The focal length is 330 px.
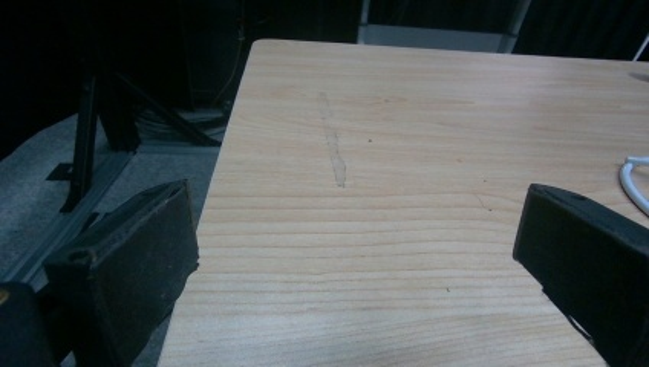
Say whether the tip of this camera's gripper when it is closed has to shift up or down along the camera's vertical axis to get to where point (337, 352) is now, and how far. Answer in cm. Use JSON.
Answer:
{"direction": "down", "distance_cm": 6.7}

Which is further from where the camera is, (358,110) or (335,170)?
(358,110)

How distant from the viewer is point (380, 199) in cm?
22.5

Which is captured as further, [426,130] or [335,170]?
[426,130]

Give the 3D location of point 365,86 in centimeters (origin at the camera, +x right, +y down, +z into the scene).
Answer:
(4.5, -10.8, 36.9)

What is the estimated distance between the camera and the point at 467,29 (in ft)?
5.667

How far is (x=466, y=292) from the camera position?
0.173 metres

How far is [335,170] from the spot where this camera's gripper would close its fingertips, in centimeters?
13.3

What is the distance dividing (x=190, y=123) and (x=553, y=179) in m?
1.390

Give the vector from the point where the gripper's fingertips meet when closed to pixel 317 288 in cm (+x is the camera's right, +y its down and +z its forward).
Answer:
(-1.3, 4.6, 5.6)

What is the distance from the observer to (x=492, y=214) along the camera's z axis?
22.1 centimetres

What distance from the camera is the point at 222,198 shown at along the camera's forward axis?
0.214 m

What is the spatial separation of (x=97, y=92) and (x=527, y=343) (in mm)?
1332

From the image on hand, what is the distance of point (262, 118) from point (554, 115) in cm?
30.3

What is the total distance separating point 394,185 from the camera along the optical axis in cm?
23.7

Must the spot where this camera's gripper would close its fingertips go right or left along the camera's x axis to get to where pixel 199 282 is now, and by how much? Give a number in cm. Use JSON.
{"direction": "left", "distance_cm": 7.2}

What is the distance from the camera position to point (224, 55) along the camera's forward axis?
1.392m

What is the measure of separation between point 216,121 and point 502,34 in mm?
1502

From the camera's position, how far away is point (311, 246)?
0.620 feet

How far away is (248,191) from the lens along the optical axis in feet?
0.724

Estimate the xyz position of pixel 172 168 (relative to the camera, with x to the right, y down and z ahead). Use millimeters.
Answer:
(-552, -54, 1198)

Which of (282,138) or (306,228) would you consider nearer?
(306,228)

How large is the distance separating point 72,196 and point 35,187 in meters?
0.170

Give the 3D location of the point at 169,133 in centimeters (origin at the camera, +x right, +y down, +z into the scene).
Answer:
(-64.7, -20.8, 137.8)

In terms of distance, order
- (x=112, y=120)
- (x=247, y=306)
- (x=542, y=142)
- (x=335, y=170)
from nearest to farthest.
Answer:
(x=247, y=306), (x=335, y=170), (x=542, y=142), (x=112, y=120)

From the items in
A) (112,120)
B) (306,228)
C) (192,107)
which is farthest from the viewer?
(192,107)

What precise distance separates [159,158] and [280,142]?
1139mm
